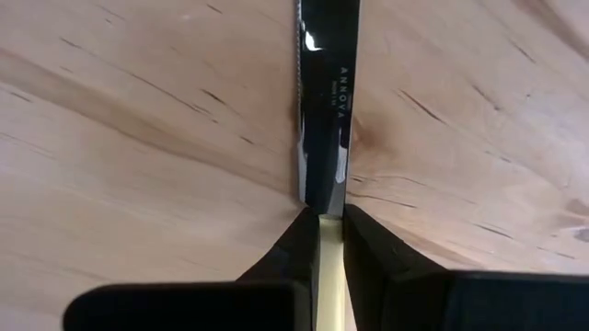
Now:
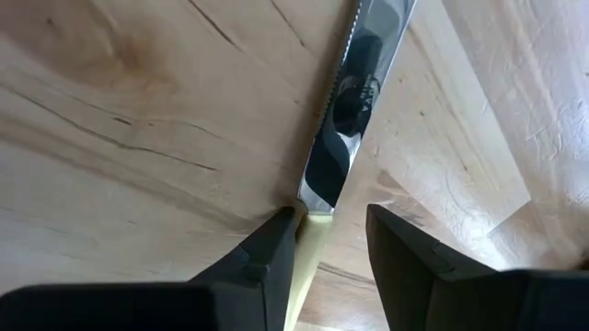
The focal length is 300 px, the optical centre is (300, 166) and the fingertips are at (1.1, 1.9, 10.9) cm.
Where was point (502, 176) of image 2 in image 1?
out of view
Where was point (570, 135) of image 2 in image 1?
out of view
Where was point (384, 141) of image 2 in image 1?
[576, 173]
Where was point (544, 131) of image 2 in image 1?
out of view
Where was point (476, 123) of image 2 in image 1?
out of view
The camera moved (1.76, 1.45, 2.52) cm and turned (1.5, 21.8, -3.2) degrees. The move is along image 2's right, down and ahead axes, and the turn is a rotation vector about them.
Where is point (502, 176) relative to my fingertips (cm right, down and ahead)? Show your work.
In image 1: out of view, so can't triangulate
Estimated depth ≈ 11.7 cm
Right of the camera = (x - centre x) × depth / focal length = (502 - 300) × 11.7 / 300 = 7.9 cm
Down from the camera = (y - centre y) × depth / focal length = (176 - 166) × 11.7 / 300 = 0.4 cm
From the fingertips = (right, down, depth) - fingertips = (7.9, 0.4, 11.7) - (1.1, 1.9, 10.9) = (6.8, -1.5, 0.8) cm
Is that point where the fingertips would close? no
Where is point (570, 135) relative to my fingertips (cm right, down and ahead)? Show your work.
In image 1: out of view, so can't triangulate
Estimated depth ≈ 11.7 cm
Right of the camera ≈ 10.7 cm
Down from the camera ≈ -1.2 cm
From the fingertips = (right, down, depth) - fingertips = (10.7, -1.2, 11.7) - (1.1, 1.9, 10.9) = (9.6, -3.1, 0.8) cm
Is that point where the fingertips would close? no
